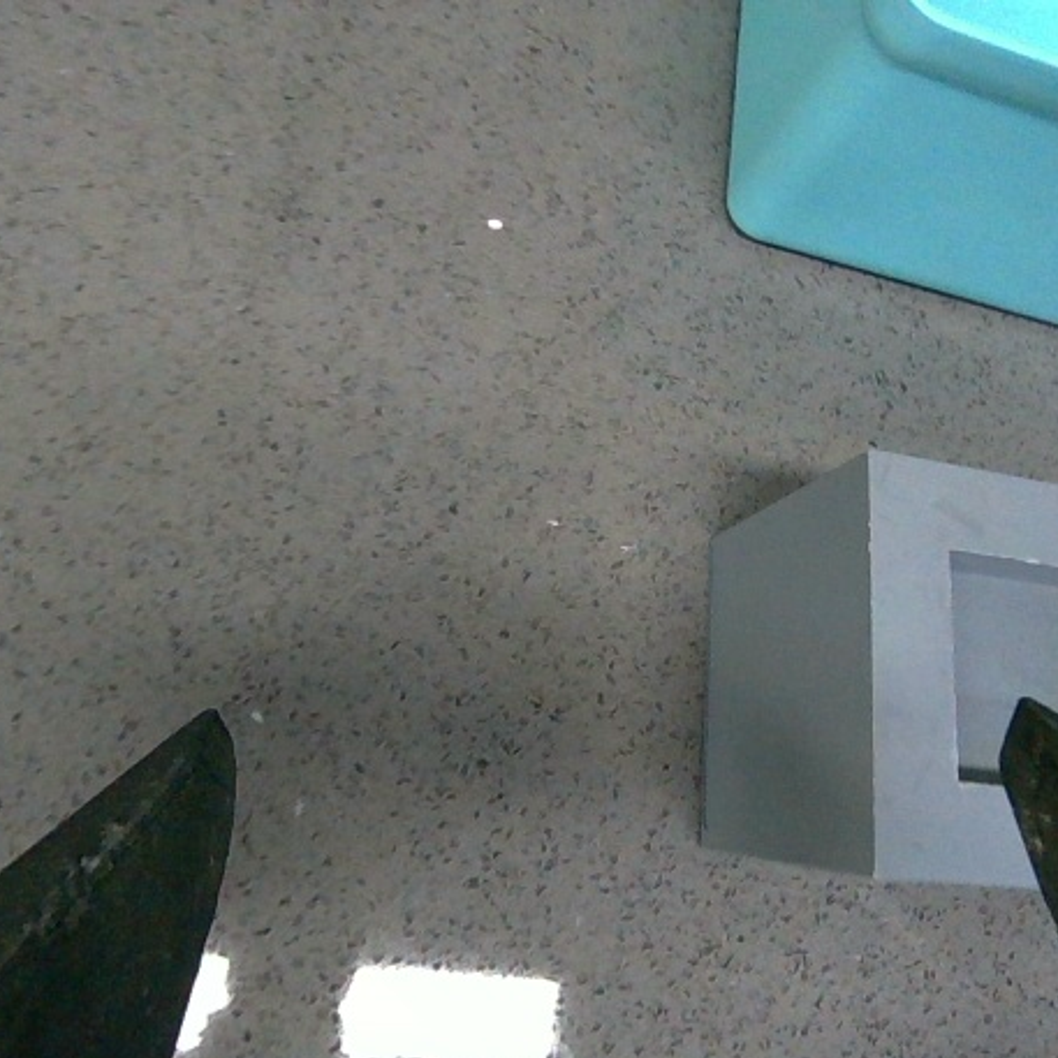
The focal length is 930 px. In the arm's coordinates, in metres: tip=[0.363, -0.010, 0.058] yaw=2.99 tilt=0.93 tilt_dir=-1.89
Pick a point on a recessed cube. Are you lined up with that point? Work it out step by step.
Recessed cube: pixel (910, 596)
Where the gripper would land if lowered vertically: (421, 851)
Error right in the image ≈ 0.087 m
Error up in the image ≈ 0.047 m
Image right, in the arm's axes = (cos(yaw), sin(yaw)) = (cos(2.99), sin(2.99)) = (-0.989, 0.151)
Image up, in the arm's axes = (-sin(yaw), cos(yaw)) = (-0.151, -0.989)
Move = error right × image right + error up × image up = 0.087 × (-0.989, 0.151) + 0.047 × (-0.151, -0.989) = (-0.093, -0.033) m
Goal = tip + move = (0.363, -0.010) + (-0.093, -0.033) = (0.270, -0.043) m
Length of the move = √((-0.093)² + (-0.033)²) = 0.099 m
Lined up (within 0.02 m)? 0.099 ≥ 0.02, so no
